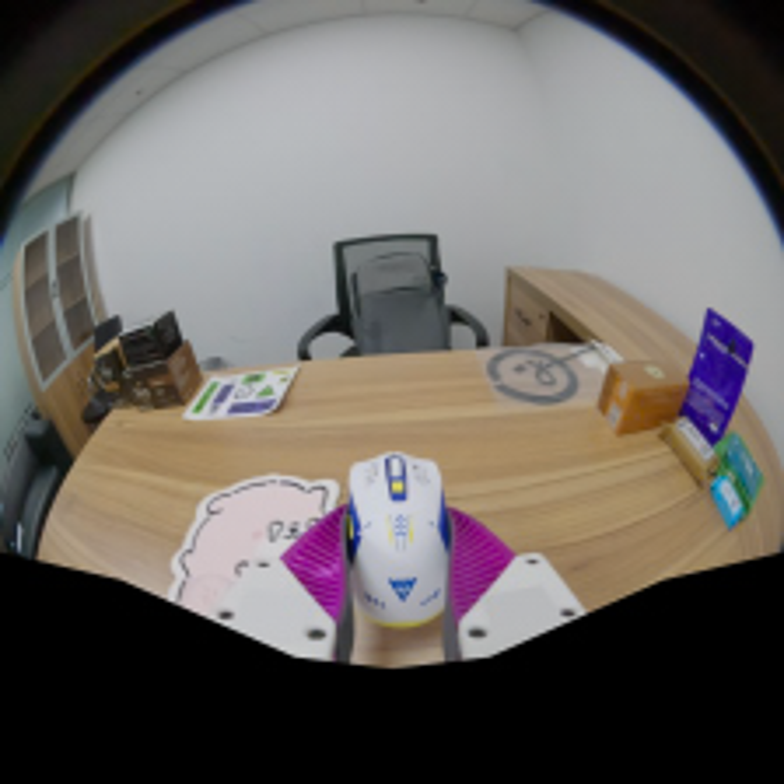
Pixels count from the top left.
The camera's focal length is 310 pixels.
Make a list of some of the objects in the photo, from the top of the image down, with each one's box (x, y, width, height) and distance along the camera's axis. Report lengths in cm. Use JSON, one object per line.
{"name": "black office chair", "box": [298, 234, 192, 126], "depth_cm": 113.7}
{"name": "brown box", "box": [122, 340, 81, 70], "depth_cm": 45.5}
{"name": "white printed paper", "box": [182, 368, 116, 52], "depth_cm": 49.4}
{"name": "pink cartoon mouse pad", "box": [168, 476, 172, 140], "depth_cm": 28.4}

